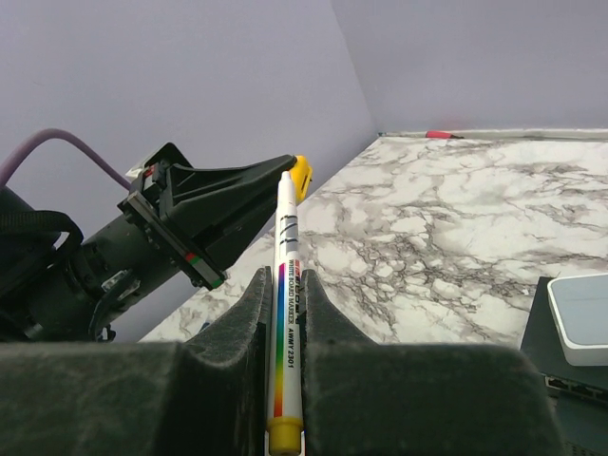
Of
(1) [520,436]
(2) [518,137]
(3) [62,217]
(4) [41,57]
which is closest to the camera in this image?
(1) [520,436]

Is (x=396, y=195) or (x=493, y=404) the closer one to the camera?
(x=493, y=404)

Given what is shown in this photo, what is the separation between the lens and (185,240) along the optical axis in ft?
0.730

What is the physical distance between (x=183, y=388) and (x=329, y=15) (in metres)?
0.870

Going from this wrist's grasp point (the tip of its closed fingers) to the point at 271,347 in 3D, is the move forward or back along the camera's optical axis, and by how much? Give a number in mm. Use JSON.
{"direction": "back", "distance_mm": 44}

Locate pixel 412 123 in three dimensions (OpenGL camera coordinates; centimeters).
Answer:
(23.5, 23.8, -82.7)

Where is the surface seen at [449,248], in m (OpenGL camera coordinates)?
(0.190, -0.023, -0.493)

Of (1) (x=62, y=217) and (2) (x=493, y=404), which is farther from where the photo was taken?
(1) (x=62, y=217)

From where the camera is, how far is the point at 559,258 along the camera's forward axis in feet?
1.344

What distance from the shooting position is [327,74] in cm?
79.9

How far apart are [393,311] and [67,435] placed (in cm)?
44.3

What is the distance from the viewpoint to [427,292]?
0.450 m

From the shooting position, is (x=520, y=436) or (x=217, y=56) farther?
(x=217, y=56)

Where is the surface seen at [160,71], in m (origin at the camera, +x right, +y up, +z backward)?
(-0.239, 0.259, -0.601)

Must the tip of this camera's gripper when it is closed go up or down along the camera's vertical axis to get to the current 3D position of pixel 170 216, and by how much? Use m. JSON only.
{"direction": "up", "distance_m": 0.028}

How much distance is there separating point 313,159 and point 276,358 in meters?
0.742

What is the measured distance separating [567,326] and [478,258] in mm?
187

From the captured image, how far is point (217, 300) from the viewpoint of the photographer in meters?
0.620

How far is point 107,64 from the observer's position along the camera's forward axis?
556 mm

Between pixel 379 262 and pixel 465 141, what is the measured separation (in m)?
0.332

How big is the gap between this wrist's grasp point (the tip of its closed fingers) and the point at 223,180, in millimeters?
129

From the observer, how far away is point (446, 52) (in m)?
0.663

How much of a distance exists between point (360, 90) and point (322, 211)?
0.343 meters

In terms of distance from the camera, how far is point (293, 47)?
737 mm

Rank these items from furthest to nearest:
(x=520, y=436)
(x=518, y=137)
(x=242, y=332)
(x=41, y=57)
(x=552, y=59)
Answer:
(x=518, y=137), (x=552, y=59), (x=41, y=57), (x=242, y=332), (x=520, y=436)

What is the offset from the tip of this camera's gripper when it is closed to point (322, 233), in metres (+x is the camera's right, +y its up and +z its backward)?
(0.033, 0.015, -0.497)

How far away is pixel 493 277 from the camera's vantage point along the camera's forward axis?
426mm
